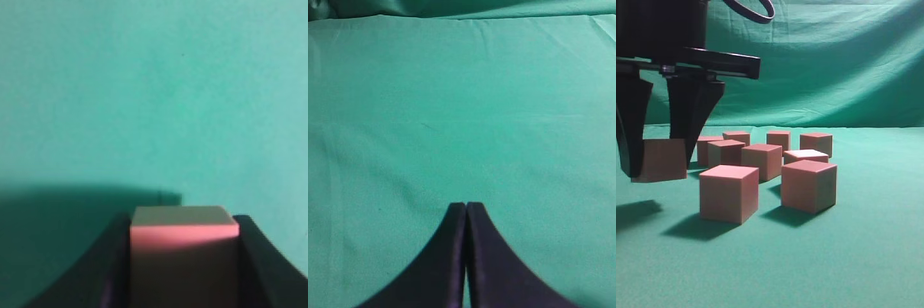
Question: Depth estimate for the surface at (17,139), please.
(a) 0.074 m
(b) 0.146 m
(c) 0.037 m
Answer: b

Question: Next, the distance between the held cube at pixel (183,267) and the surface at (48,147).
(a) 0.072 m
(b) 0.018 m
(c) 0.036 m
(d) 0.009 m
Answer: a

Question: How much depth separates the held cube at pixel (183,267) from the surface at (216,153)?
(a) 0.011 m
(b) 0.036 m
(c) 0.006 m
(d) 0.020 m
Answer: b

Question: Tell which is farther away: the surface at (232,293) or the surface at (30,198).
(a) the surface at (30,198)
(b) the surface at (232,293)
Answer: a

Question: dist the surface at (232,293) to the surface at (216,153)?
(a) 0.052 m
(b) 0.029 m
Answer: a

Question: Tell me if the surface at (35,183) is nearer to the camera than 0.37 m.
(a) No
(b) Yes
Answer: b

Question: Give me the range from the camera to the surface at (48,147).
(a) 0.222 m
(b) 0.146 m
(c) 0.338 m
Answer: b

